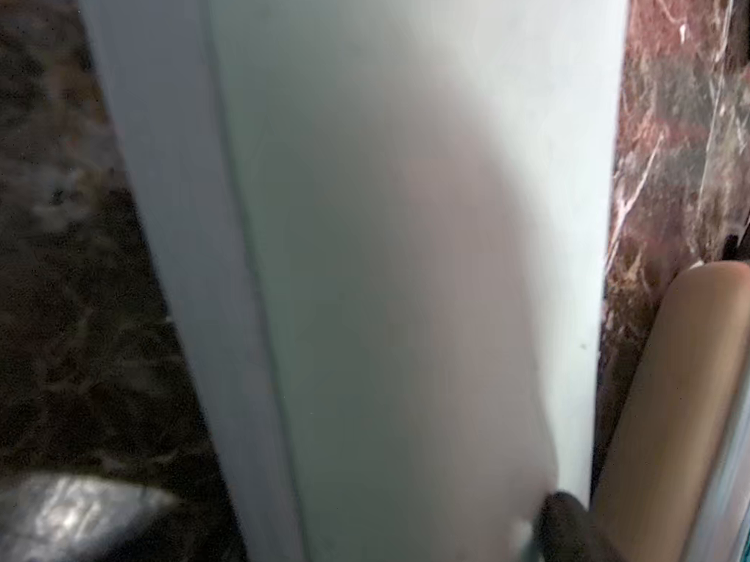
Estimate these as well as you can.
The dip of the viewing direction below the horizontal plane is 43°.
